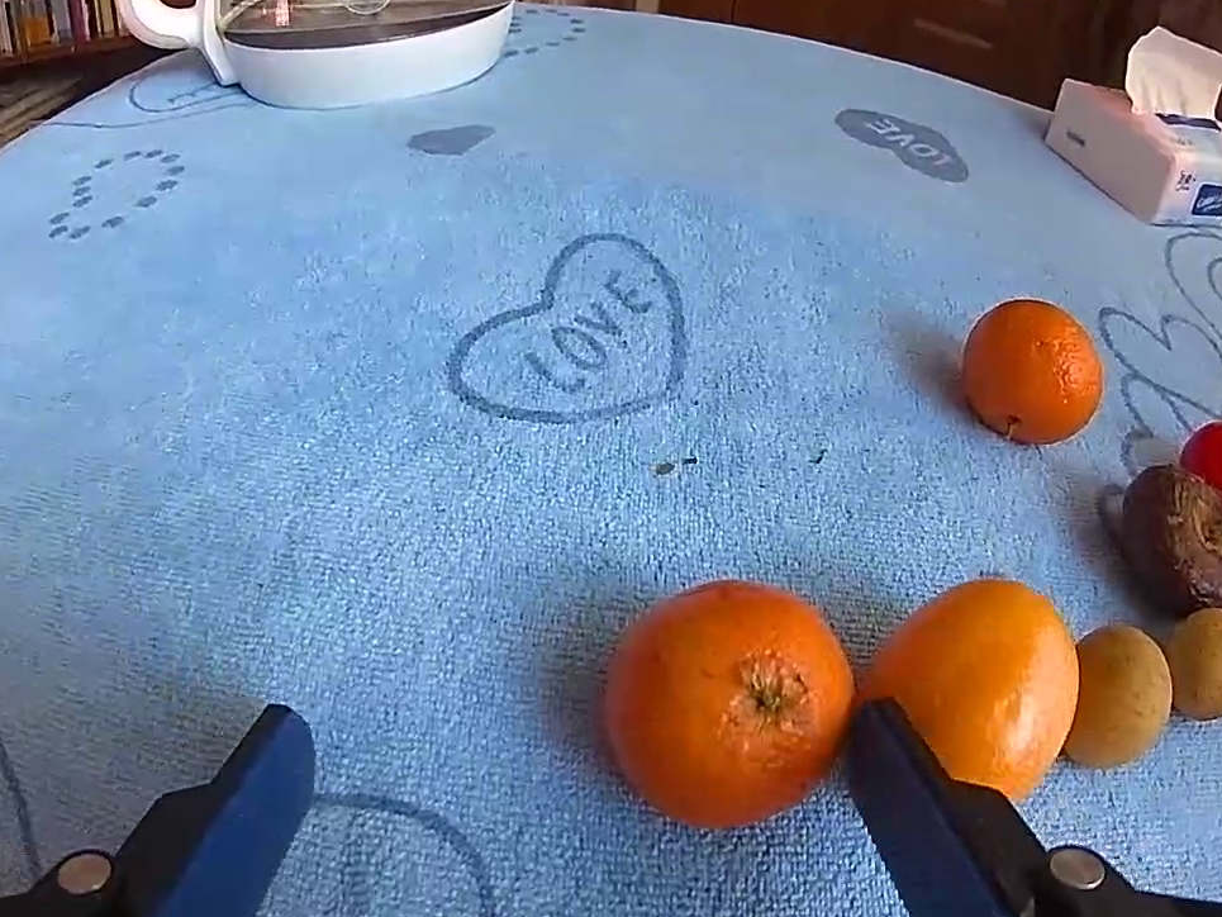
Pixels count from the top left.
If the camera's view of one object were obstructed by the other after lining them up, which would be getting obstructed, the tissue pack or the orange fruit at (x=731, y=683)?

the tissue pack

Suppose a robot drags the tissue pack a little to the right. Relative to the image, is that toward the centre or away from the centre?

away from the centre

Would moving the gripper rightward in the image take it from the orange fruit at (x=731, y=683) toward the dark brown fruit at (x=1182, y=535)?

yes

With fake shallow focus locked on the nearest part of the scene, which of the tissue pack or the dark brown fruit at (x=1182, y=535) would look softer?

the tissue pack

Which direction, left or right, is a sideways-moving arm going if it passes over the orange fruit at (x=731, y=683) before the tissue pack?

right

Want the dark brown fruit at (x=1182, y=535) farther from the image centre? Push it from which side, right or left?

left

